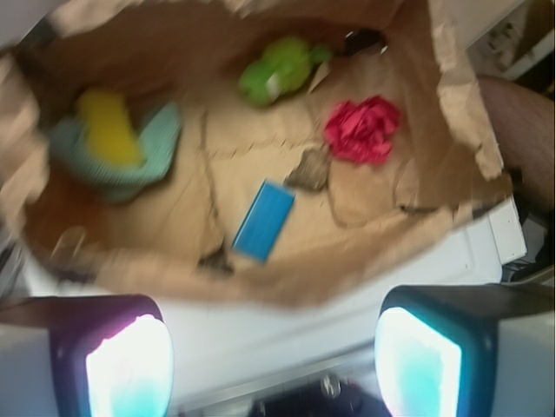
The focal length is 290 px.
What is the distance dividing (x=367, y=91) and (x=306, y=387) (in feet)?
0.86

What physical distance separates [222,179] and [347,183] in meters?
0.11

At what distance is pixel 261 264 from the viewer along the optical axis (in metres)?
0.24

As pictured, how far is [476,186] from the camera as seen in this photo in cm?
15.2

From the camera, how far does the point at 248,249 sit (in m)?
0.24

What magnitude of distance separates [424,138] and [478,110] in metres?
0.08

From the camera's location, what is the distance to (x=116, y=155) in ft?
0.72

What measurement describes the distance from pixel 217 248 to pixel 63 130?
0.475 feet

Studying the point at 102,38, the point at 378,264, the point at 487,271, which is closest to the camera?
the point at 378,264

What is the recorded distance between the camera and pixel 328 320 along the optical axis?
243 mm

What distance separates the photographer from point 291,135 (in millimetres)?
262

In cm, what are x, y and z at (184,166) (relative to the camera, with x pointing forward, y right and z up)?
(25.1, -7.0, 4.0)

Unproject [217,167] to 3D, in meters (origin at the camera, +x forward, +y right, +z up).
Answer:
(0.255, -0.041, 0.040)

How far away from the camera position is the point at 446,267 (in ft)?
0.82

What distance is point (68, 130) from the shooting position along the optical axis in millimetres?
201

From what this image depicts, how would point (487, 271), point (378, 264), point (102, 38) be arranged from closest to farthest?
point (378, 264) → point (102, 38) → point (487, 271)

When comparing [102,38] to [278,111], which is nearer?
[102,38]

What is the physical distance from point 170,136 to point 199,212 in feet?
0.23

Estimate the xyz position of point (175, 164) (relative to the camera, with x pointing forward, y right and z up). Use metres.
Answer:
(0.251, -0.077, 0.042)

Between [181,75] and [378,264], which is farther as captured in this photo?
[181,75]

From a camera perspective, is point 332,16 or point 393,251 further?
point 332,16

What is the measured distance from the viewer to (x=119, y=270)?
121mm

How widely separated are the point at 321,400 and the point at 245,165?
0.21 meters
